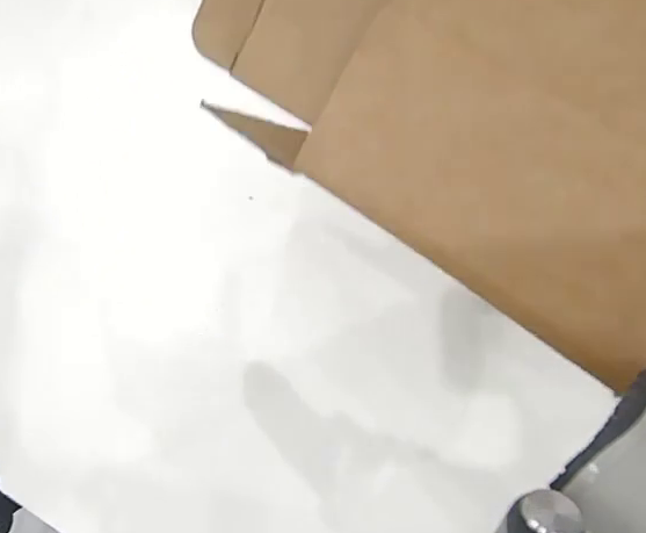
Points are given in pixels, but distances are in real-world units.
1. How distant is the spot at <193, 128> from the spot at <242, 413>? Round it.
The spot at <193, 128> lies at a distance from the spot at <242, 413> of about 12 centimetres.
2. Where along the depth axis is the spot at <125, 156>, counting from the camera? Round it.
The spot at <125, 156> sits 24 centimetres from the camera.
3. Is the gap between the camera and the spot at <535, 426> smaller than 8 centimetres? Reply YES or NO.
NO
4. Could you estimate how far the spot at <224, 182> is from the camera? Round it.
The spot at <224, 182> lies at roughly 23 centimetres from the camera.
